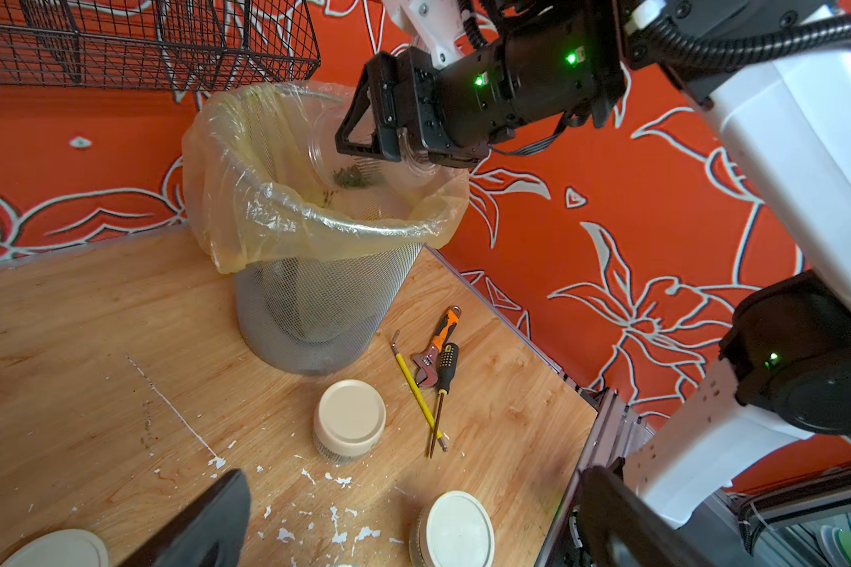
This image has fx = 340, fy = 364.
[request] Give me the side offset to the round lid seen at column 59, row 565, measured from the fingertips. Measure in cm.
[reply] 30.0 cm to the left, roughly.
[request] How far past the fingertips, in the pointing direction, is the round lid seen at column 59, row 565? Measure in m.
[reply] 0.097 m along the approach axis.
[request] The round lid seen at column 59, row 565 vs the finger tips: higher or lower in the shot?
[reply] The round lid seen at column 59, row 565 is lower in the shot.
